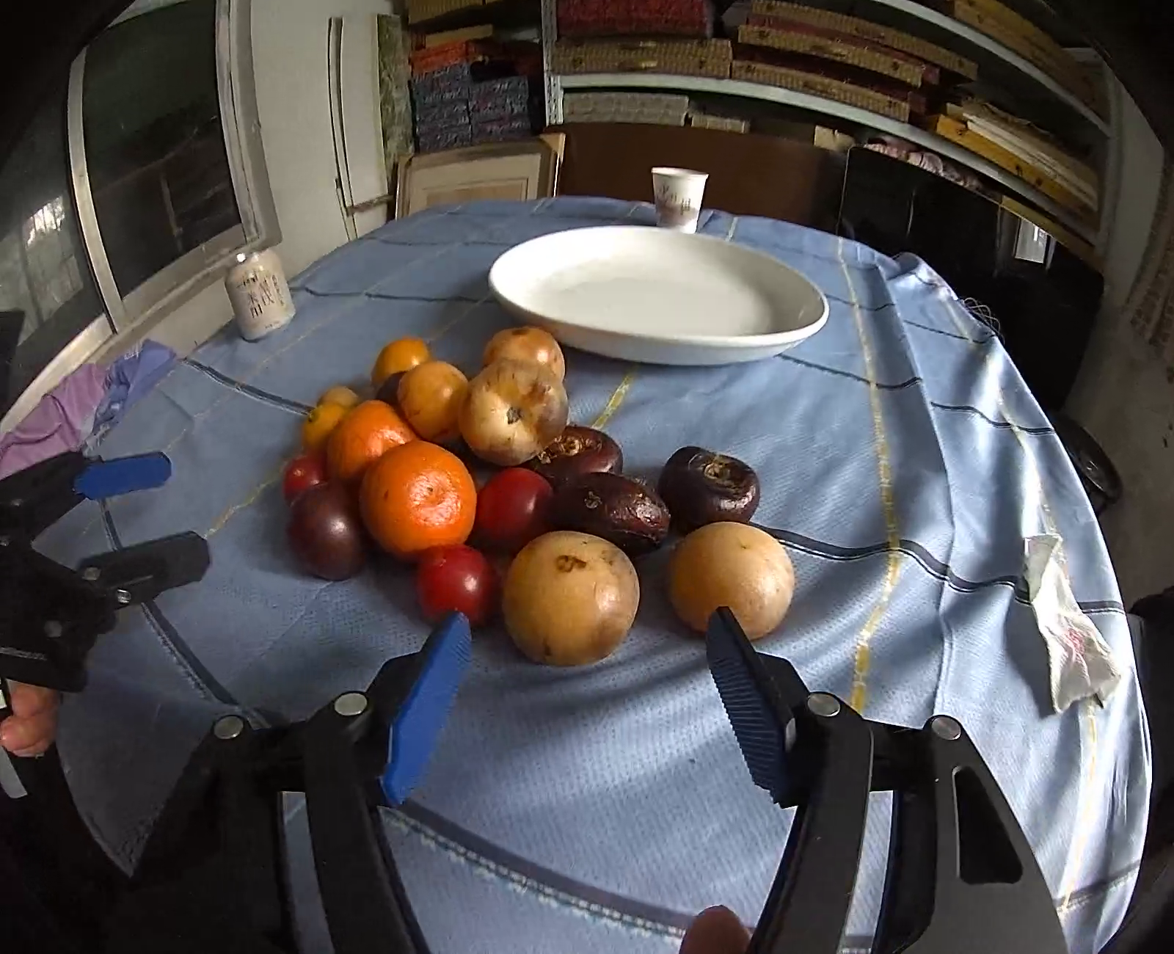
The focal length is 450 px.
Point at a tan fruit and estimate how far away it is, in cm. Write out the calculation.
Position in the image: (515, 405)
Edges: (470, 446), (552, 374)
Size in the image = √((552 − 470)² + (446 − 374)²) = 109 px
Physical size ≈ 4.3 cm
Distance = focal length × physical size ÷ size in the image = 450 × 4.3 ÷ 109 = 17.8 cm
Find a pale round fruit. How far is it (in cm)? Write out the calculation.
Position in the image: (572, 588)
Edges: (504, 586), (635, 613)
Size in the image = √((635 − 504)² + (613 − 586)²) = 134 px
Physical size ≈ 4.1 cm
Distance = focal length × physical size ÷ size in the image = 450 × 4.1 ÷ 134 = 13.8 cm
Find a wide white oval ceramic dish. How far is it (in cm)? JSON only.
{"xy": [633, 293], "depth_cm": 34.3}
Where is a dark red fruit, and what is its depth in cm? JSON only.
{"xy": [328, 541], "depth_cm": 14.9}
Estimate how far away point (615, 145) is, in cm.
106.5
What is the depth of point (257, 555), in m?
0.169
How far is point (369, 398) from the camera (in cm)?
26.0
